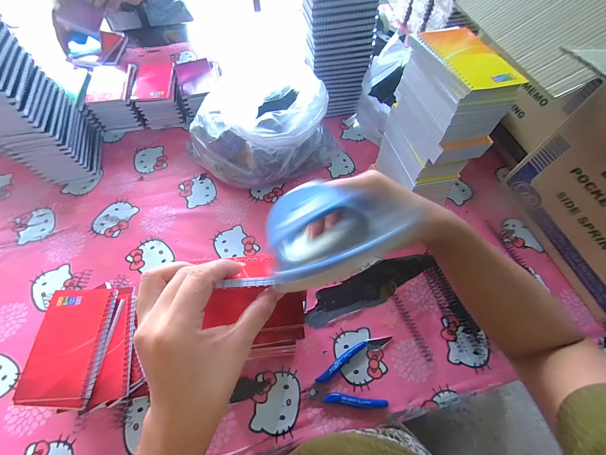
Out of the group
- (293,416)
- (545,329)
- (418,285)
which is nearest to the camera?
(545,329)

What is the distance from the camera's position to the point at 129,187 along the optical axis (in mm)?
573

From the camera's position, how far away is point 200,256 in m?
0.51

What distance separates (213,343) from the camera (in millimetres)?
176

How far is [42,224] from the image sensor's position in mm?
530

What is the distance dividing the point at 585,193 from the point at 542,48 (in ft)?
0.80

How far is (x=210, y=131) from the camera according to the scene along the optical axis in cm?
46.7

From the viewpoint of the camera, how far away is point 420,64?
14.13 inches

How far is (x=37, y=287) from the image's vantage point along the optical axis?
1.543ft

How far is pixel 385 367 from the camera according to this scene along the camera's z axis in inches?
16.35

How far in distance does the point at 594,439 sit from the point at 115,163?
80.8 cm

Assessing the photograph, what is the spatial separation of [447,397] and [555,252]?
34.0 cm

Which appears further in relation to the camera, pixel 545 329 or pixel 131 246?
pixel 131 246

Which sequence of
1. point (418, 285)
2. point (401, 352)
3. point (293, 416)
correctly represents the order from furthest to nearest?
point (418, 285)
point (401, 352)
point (293, 416)

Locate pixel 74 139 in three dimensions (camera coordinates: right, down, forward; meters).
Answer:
(-0.471, -0.182, 0.544)

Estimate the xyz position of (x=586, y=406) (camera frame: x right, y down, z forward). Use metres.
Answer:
(0.207, 0.131, 0.193)

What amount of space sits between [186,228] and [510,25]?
2.297 feet

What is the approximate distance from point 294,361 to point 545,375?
305 millimetres

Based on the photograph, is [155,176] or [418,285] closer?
[418,285]

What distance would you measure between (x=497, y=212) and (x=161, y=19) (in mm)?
1216

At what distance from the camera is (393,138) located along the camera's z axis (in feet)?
1.54

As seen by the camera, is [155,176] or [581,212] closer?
[581,212]

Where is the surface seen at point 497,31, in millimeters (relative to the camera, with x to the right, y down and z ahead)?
(343, -345, 466)
